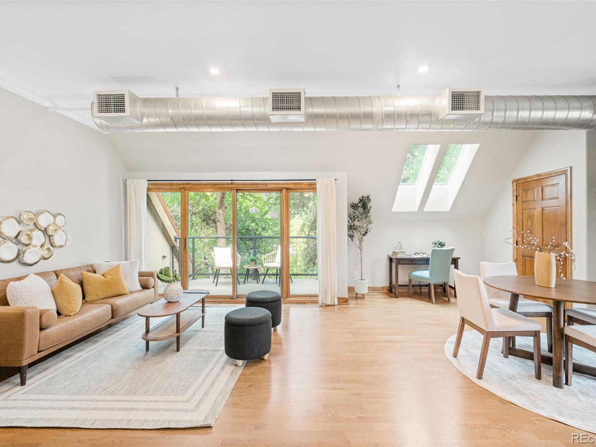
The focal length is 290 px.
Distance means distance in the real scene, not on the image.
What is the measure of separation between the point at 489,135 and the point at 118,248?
671cm

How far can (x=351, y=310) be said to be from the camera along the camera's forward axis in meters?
4.76

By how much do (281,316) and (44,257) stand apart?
10.4ft

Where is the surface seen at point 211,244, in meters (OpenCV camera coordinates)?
(-1.62, 0.40, 5.42)

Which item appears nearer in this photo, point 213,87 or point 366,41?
point 366,41

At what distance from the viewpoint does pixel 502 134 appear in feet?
15.1

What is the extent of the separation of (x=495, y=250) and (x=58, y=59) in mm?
7212

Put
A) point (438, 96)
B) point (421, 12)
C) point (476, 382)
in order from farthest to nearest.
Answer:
point (438, 96)
point (476, 382)
point (421, 12)

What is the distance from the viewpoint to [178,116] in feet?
10.4

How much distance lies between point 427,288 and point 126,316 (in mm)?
5607

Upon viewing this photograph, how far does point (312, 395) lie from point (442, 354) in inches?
63.8

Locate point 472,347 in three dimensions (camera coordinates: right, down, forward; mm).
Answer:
(1998, 1423, 3232)

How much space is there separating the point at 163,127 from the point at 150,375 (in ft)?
8.49

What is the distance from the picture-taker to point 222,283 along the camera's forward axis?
5.40m

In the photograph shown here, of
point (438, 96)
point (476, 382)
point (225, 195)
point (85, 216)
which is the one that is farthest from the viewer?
point (225, 195)

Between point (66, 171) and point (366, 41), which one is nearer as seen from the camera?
point (366, 41)

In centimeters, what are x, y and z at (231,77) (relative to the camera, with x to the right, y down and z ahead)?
(-71, -155, 307)

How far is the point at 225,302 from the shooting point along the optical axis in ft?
17.2

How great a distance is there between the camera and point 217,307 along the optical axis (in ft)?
16.3

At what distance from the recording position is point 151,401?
2333 mm

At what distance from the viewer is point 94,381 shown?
104 inches

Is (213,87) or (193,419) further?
(213,87)

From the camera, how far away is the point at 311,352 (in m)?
3.21
